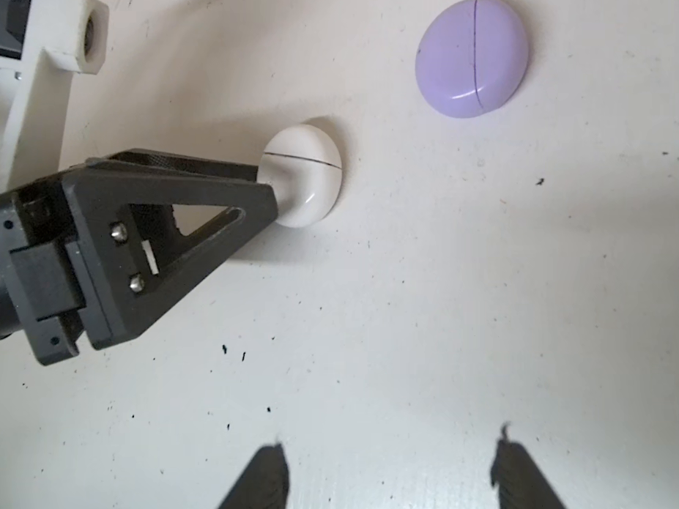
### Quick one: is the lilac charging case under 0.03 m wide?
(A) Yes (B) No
B

